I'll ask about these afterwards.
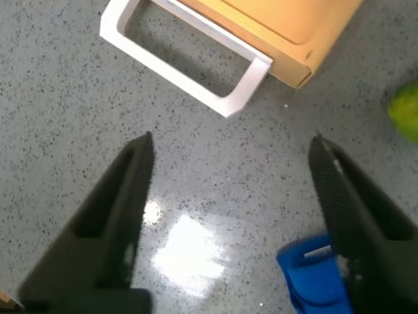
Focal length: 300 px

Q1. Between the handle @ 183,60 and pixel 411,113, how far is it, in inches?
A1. 7.9 inches

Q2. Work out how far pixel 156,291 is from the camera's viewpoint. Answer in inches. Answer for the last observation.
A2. 11.9 inches

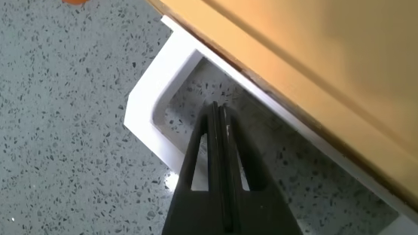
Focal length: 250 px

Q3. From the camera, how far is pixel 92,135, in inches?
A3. 7.0 inches

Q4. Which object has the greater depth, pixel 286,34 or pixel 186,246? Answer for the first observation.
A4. pixel 186,246

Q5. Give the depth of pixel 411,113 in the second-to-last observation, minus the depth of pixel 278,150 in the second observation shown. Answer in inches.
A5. 3.2 inches

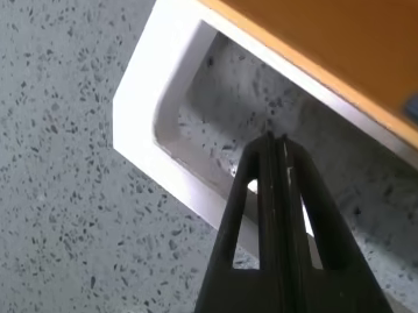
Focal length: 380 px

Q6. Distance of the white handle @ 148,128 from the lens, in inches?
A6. 5.2 inches

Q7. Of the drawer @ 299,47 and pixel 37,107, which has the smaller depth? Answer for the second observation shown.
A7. the drawer @ 299,47

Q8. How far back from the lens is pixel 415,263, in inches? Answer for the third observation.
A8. 5.2 inches

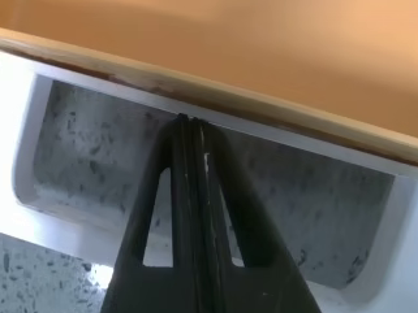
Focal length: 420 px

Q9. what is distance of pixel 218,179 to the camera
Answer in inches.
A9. 4.2 inches

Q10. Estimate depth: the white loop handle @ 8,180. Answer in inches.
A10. 5.2 inches

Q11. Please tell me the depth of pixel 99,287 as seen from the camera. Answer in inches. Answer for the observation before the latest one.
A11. 7.9 inches

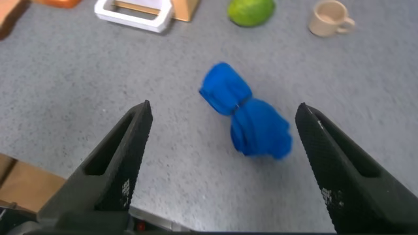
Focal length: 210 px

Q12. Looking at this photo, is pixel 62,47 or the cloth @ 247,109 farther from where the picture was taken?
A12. pixel 62,47

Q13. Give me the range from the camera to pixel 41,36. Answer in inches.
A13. 17.6 inches

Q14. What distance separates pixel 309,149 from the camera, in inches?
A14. 4.2 inches

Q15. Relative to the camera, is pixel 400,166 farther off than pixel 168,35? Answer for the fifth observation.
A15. no

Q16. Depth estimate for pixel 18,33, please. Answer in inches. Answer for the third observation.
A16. 7.3 inches

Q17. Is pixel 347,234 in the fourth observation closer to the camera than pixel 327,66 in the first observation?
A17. yes

